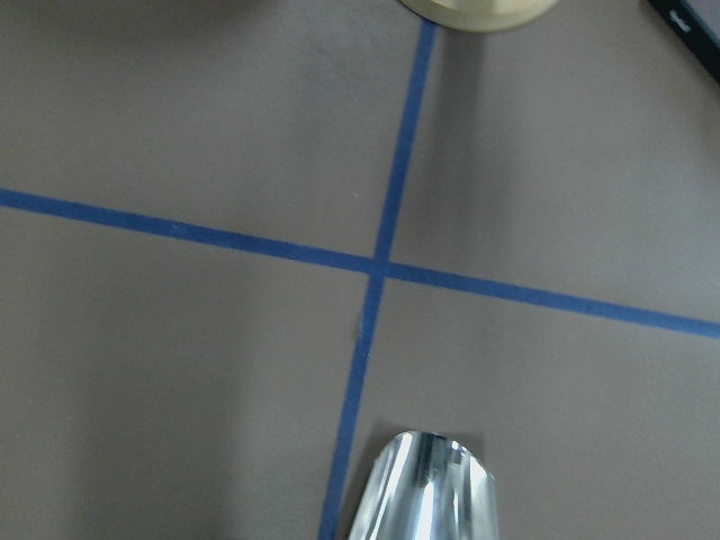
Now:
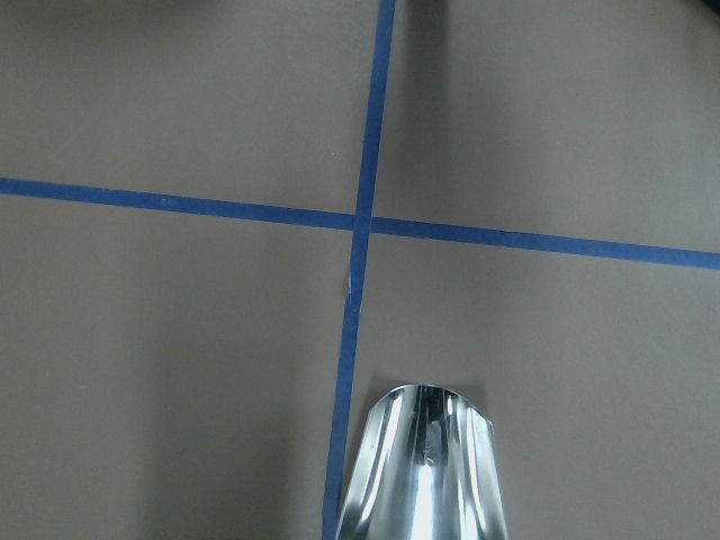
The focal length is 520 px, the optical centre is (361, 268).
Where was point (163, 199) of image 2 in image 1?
[175, 225]
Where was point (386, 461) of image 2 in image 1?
[388, 506]
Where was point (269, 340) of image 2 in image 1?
[275, 378]
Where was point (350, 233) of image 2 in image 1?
[366, 276]
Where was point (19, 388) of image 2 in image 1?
[3, 413]
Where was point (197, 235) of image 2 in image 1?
[208, 266]
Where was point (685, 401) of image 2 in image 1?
[667, 460]
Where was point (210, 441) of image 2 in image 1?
[207, 478]
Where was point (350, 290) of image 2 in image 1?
[361, 334]
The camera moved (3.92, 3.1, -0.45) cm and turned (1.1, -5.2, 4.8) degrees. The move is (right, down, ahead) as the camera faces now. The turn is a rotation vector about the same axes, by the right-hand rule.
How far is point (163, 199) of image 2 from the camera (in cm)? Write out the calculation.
In image 1: (175, 225)
Lens distortion: small
With the camera's turn undone = (175, 225) rotated by (-1.1, 5.2, -4.8) degrees = (224, 249)
Shift in x = 224 - 163 = 61 px
Pixels from centre = 224 - 361 = -137 px
Depth = (focal length × move right - pixels from centre × move ahead) / shift = (520 × 3.92 - (-137) × (-0.45)) / 61 = (2038.4 - 61.65) / 61 = 1976.75 / 61 = 32.4 cm
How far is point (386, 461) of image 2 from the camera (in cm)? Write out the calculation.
In image 1: (388, 506)
Lens distortion: small
With the camera's turn undone = (388, 506) rotated by (-1.1, 5.2, -4.8) degrees = (457, 516)
Shift in x = 457 - 386 = 71 px
Pixels from centre = 457 - 361 = 96 px
Depth = (focal length × move right - pixels from centre × move ahead) / shift = (520 × 3.92 - 96 × (-0.45)) / 71 = (2038.4 - (-43.2)) / 71 = 2081.6 / 71 = 29.3 cm
